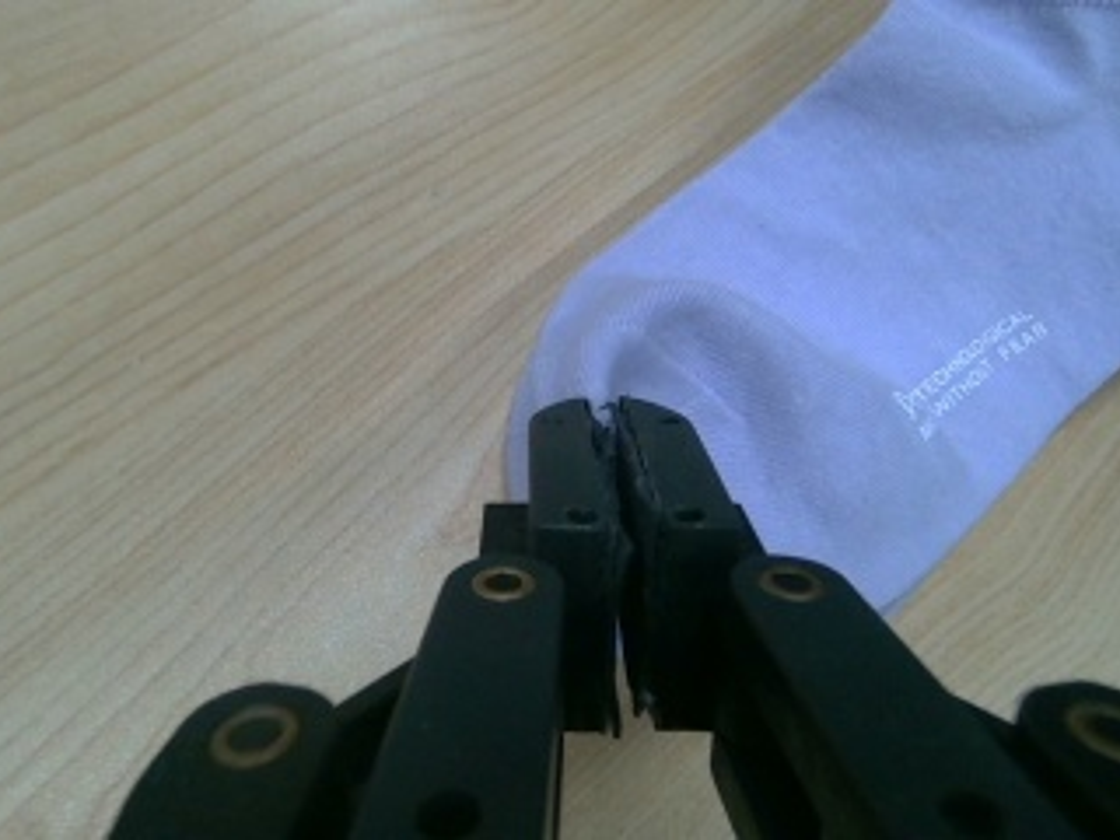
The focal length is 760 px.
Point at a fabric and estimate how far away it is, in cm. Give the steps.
Location: (887, 288)
Endpoints: (764, 126), (1049, 435)
Span in pixels = sqrt((1049 - 764)^2 + (435 - 126)^2) = 420 px
Real span ≈ 9.0 cm
Distance from the camera = focal length * real span / span in pixels = 760 * 9.0 / 420 = 16.3 cm
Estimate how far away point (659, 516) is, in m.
0.08
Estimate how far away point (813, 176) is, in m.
0.17
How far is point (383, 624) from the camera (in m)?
0.13
